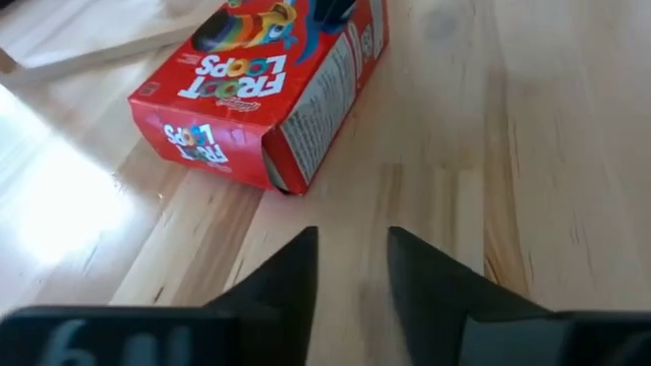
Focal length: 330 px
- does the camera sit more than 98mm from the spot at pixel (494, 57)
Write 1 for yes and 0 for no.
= 1
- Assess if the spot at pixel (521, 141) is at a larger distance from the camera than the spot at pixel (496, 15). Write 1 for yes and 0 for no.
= 0
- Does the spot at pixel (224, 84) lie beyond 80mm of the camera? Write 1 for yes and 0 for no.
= 1
